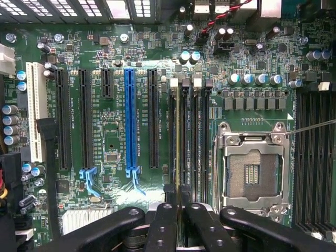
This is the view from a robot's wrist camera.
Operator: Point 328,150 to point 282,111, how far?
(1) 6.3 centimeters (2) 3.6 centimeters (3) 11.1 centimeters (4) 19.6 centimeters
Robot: (1) 6.3 centimeters
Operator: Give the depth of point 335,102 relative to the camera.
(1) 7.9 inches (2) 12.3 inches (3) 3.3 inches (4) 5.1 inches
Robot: (1) 7.9 inches
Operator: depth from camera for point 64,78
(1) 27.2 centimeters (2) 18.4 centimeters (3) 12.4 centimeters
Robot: (2) 18.4 centimeters
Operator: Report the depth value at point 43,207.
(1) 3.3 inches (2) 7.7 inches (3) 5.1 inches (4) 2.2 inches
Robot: (2) 7.7 inches
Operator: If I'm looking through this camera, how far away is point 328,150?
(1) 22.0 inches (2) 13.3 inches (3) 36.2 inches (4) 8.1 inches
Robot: (4) 8.1 inches
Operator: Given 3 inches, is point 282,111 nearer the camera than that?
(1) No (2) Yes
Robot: (1) No
